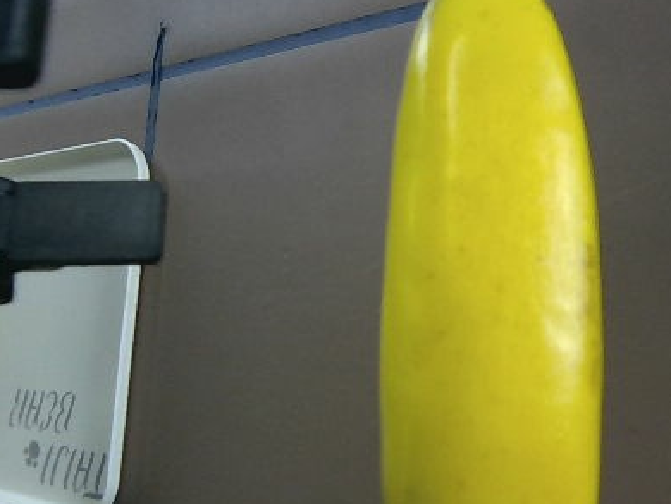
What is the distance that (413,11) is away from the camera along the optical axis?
447mm

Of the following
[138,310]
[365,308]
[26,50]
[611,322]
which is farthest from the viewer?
[138,310]

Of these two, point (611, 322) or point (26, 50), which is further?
point (611, 322)

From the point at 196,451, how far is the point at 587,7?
347 mm

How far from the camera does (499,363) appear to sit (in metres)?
0.12

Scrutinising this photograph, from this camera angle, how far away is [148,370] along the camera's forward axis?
1.801ft

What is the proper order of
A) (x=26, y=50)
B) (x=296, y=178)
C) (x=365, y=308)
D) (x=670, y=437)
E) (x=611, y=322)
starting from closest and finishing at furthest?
(x=26, y=50) → (x=670, y=437) → (x=611, y=322) → (x=365, y=308) → (x=296, y=178)

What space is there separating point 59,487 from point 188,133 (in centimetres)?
26.6

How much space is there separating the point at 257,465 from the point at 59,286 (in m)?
0.24

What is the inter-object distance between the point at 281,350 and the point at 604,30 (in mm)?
255

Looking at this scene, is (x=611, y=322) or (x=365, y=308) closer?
(x=611, y=322)

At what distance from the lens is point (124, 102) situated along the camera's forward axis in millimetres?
610

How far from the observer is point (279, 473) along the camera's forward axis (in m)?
0.47

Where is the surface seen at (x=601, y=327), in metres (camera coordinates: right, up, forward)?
(0.043, -0.012, 0.128)

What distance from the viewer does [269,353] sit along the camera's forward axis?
0.48 m

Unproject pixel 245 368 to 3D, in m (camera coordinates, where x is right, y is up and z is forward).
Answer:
(-0.054, -0.071, 0.494)

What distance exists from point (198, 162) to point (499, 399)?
45.0 centimetres

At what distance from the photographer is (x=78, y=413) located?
588 mm

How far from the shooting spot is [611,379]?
1.146 feet

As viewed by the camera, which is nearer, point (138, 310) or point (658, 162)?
point (658, 162)

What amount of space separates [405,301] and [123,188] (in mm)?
150

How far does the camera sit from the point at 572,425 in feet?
0.40

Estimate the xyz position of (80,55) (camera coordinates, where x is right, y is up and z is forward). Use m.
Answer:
(-0.205, 0.159, 0.656)
